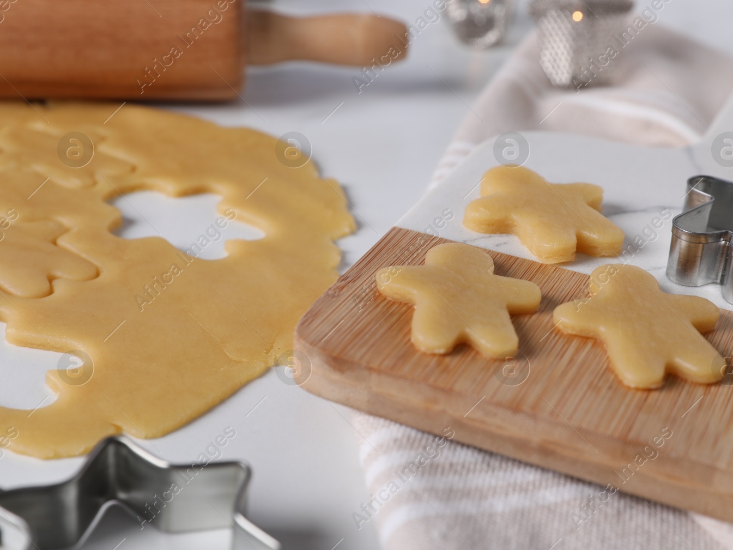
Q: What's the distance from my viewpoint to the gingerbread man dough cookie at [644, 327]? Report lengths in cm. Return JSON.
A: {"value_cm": 41.9}
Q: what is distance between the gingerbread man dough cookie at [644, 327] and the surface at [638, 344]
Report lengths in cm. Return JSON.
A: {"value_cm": 1.0}
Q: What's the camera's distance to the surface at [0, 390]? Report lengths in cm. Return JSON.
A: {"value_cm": 43.3}
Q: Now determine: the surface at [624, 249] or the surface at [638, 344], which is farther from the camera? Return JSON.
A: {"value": "surface at [624, 249]"}
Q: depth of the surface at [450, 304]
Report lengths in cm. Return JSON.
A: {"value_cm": 42.3}
